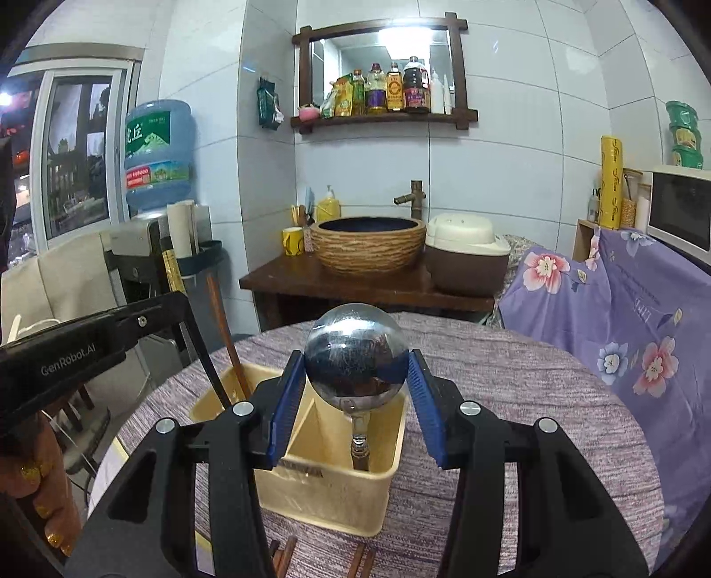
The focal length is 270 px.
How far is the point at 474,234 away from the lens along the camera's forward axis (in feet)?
1.96

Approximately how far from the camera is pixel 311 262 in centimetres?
99.1

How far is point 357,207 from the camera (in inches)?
44.62

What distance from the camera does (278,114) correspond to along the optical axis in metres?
0.83

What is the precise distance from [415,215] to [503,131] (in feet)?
1.73

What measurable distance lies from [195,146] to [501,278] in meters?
1.10

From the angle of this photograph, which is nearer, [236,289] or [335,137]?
[236,289]

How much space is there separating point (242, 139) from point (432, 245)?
705 mm

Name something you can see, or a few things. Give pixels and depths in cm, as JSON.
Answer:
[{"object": "utensil holder", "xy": [329, 494], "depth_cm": 14.1}, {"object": "metal spoon", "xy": [356, 363], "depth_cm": 11.1}]

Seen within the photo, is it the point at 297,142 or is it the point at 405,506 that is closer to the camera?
the point at 405,506

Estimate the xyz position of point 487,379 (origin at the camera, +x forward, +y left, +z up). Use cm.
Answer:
(37.7, -20.5, -14.5)

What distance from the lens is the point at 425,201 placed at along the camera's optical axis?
105.0 cm

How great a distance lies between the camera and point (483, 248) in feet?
1.96

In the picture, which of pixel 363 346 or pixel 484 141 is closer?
pixel 363 346

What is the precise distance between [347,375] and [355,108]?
108.2 cm

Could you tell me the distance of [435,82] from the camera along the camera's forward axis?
0.78 meters

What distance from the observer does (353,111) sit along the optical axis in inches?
35.82

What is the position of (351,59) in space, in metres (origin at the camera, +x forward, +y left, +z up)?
(0.888, 0.021, 0.991)
